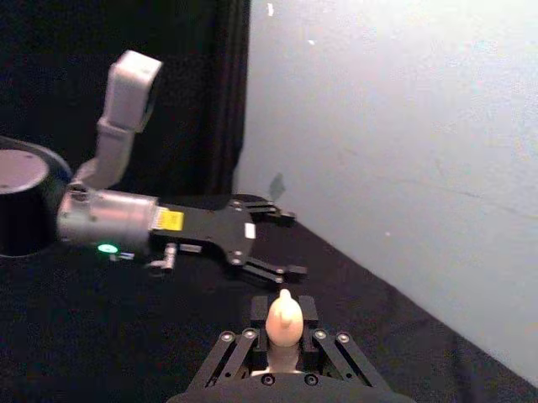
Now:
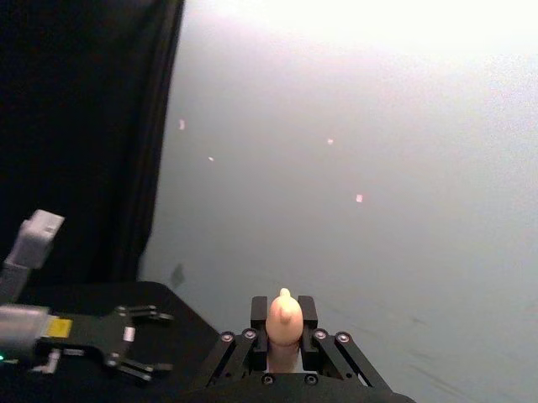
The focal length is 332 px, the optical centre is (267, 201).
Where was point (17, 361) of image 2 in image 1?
[133, 256]
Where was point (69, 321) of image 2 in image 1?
[180, 214]
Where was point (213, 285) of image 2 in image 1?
[321, 192]
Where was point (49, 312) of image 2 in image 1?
[157, 203]
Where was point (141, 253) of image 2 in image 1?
[235, 167]
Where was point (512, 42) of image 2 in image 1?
out of view
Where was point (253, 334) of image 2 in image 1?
on the gripper
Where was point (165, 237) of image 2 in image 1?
[259, 146]
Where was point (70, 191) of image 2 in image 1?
[158, 102]
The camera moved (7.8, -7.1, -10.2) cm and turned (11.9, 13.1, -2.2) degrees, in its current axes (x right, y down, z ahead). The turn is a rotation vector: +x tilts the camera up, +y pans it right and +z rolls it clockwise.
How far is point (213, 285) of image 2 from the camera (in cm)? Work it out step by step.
Match in image 1: (321, 192)
Lens distortion: small
Corrected for the turn = (321, 192) rotated by (-11.9, -13.1, 2.2) degrees = (244, 262)
Disparity in x = 244 − 213 = 31 px
Pixels from centre = 244 − 267 = -23 px
Depth = (focal length × move right − pixels from centre × move ahead) ÷ disparity = (332 × 7.8 − (-23) × (-10.2)) ÷ 31 = (2589.6 − 234.6) ÷ 31 = 2355 ÷ 31 = 76.0 cm
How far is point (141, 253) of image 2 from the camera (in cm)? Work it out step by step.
Match in image 1: (235, 167)
Lens distortion: small
Corrected for the turn = (235, 167) rotated by (-11.9, -13.1, 2.2) degrees = (155, 234)
Disparity in y = 234 − 253 = -19 px
Pixels from centre = 234 − 201 = 33 px
Depth = (focal length × move down − pixels from centre × move ahead) ÷ disparity = (332 × (-7.1) − 33 × (-10.2)) ÷ (-19) = (-2357.2 − (-336.6)) ÷ (-19) = -2020.6 ÷ (-19) = 106.3 cm
